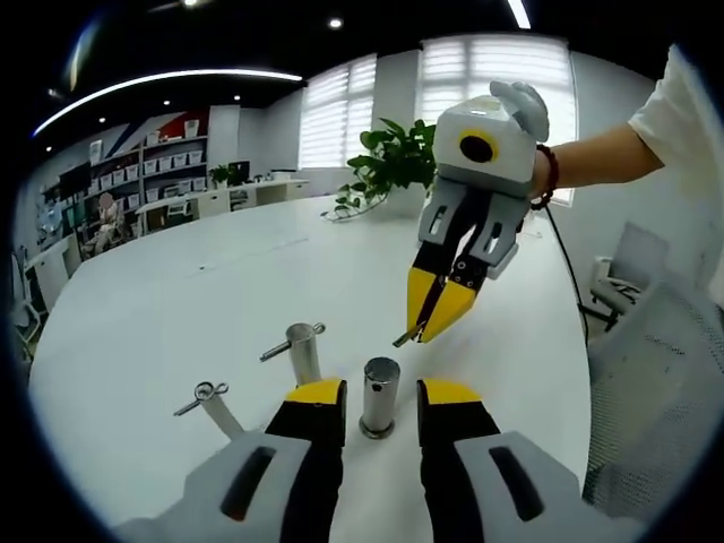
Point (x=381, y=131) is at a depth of 72 cm.
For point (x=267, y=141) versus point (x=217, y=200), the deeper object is point (x=267, y=141).
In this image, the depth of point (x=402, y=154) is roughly 70 cm.
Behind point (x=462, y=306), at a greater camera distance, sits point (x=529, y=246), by 50 cm.
